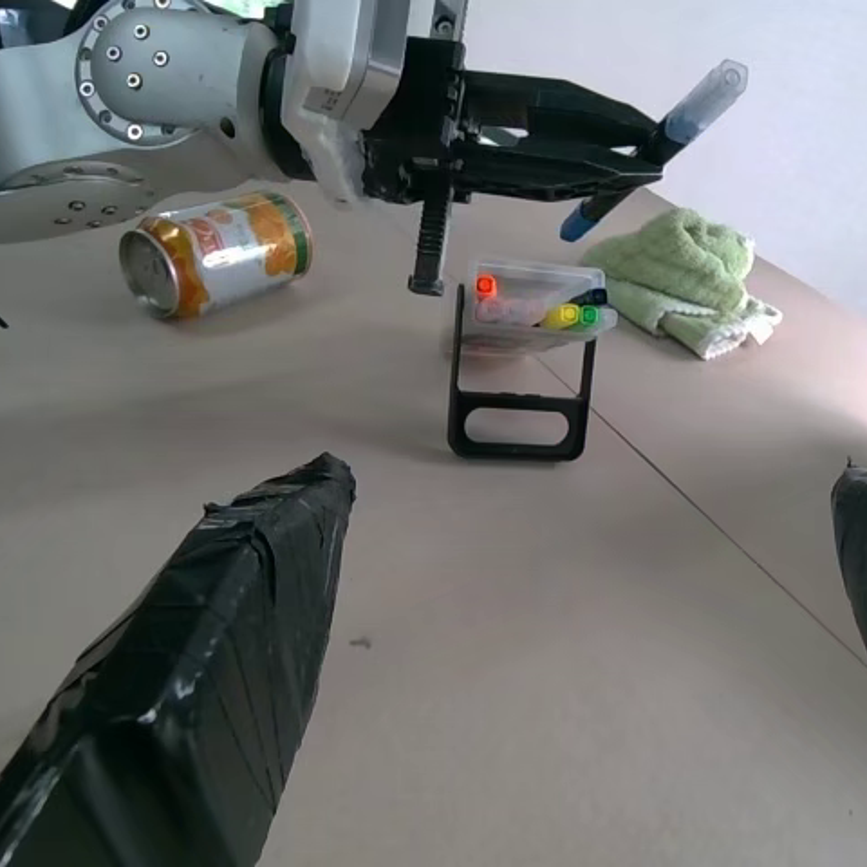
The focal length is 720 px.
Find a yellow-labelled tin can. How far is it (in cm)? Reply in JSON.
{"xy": [217, 255], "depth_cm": 41.6}
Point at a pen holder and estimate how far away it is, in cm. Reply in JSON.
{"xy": [537, 304], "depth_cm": 34.9}
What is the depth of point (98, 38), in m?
0.243
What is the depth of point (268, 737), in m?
0.072
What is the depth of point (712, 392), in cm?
48.4
